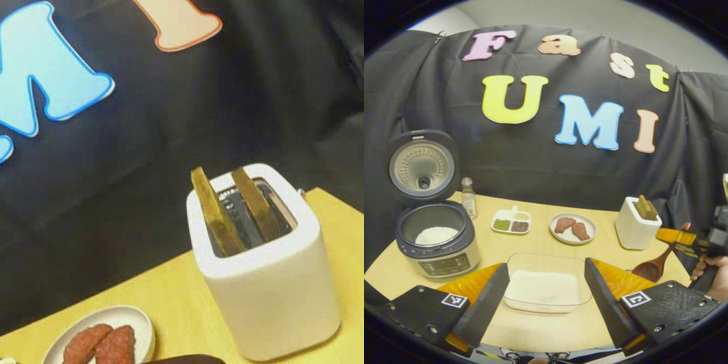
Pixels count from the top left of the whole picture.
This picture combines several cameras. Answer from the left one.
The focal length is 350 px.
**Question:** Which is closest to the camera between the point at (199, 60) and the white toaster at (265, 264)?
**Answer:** white toaster at (265, 264)

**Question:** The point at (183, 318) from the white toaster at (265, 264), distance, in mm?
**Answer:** 250

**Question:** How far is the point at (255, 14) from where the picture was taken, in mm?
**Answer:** 746

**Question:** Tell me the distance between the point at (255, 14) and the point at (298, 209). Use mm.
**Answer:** 664

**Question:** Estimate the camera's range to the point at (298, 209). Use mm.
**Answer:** 322

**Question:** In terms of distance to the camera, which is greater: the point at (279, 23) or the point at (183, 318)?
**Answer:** point at (279, 23)

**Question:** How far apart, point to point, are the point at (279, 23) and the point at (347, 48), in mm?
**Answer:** 175

